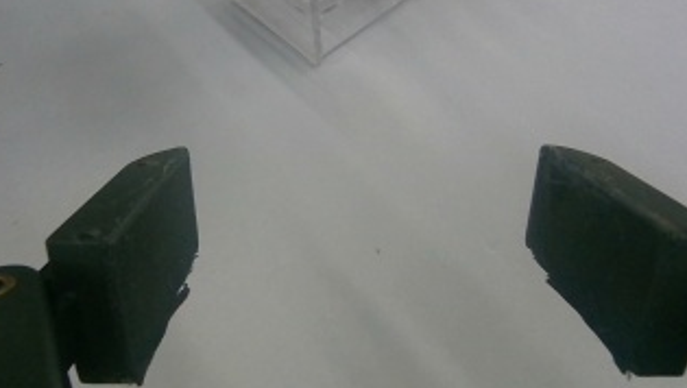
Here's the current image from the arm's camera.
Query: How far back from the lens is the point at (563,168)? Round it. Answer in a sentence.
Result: The depth is 4 in.
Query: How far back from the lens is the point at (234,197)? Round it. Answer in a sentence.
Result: The depth is 8 in.
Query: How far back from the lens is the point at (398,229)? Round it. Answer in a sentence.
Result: The depth is 8 in.
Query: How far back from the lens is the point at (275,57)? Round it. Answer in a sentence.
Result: The depth is 10 in.
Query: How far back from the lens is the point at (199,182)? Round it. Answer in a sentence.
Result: The depth is 8 in.
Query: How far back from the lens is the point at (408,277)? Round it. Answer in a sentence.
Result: The depth is 7 in.
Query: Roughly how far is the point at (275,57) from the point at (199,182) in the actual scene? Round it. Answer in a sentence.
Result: It's about 3 in.
